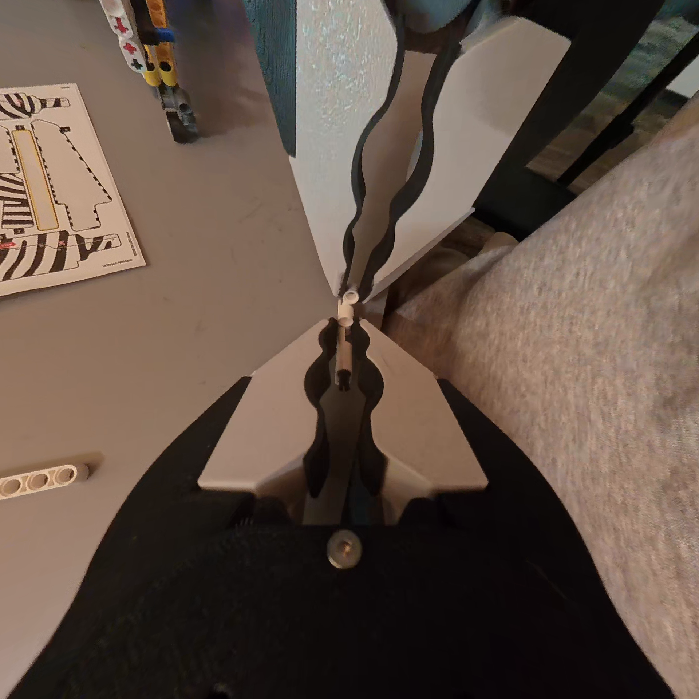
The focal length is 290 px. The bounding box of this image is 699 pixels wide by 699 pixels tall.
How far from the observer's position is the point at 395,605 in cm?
4.4

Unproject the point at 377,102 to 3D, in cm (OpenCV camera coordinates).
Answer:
(0.8, -6.6, 7.8)

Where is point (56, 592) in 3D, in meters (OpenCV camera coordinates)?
(-0.103, 0.085, 0.103)

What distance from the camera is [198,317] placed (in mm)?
148

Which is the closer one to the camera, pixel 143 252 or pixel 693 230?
pixel 693 230

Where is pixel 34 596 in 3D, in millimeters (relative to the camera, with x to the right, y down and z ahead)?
(-109, 86, 102)

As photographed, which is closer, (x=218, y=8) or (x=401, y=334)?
(x=401, y=334)

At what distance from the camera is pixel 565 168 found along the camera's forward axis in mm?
1505

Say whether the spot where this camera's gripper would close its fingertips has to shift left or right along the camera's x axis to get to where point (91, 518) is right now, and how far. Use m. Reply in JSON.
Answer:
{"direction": "left", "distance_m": 0.099}

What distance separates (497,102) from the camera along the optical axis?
77 mm

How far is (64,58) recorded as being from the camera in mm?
189

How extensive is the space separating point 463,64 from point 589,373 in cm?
11.2

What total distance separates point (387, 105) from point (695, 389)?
0.424 feet

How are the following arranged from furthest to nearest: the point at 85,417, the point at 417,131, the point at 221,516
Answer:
the point at 417,131 > the point at 85,417 > the point at 221,516

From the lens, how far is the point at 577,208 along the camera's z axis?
148 mm

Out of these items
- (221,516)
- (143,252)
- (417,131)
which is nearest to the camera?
(221,516)

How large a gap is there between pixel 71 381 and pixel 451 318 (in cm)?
18.5

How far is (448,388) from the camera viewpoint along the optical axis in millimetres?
91

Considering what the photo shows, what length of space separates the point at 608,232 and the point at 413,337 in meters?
0.099

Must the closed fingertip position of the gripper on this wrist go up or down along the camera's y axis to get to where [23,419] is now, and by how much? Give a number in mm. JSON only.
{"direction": "down", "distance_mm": 43}

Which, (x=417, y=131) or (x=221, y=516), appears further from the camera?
(x=417, y=131)

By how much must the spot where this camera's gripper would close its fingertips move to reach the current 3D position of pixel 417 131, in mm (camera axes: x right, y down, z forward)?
(55, -161, 83)

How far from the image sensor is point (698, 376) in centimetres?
9.5

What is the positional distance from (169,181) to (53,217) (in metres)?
0.059

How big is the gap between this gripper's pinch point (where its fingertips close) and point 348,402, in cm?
4.2

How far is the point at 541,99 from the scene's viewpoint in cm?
7.5

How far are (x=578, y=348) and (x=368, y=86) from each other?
0.397ft
